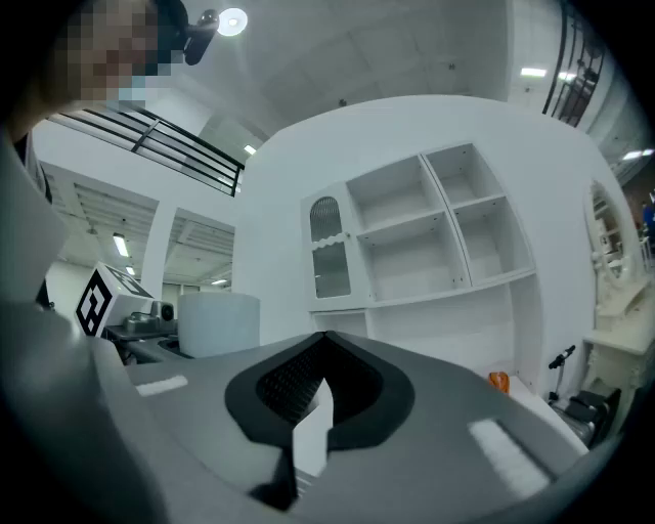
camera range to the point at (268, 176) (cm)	163.3
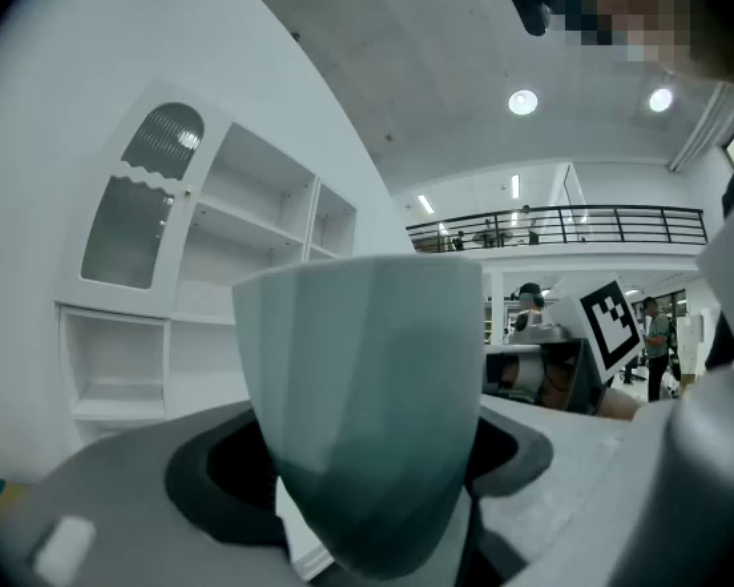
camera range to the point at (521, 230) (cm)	362.3
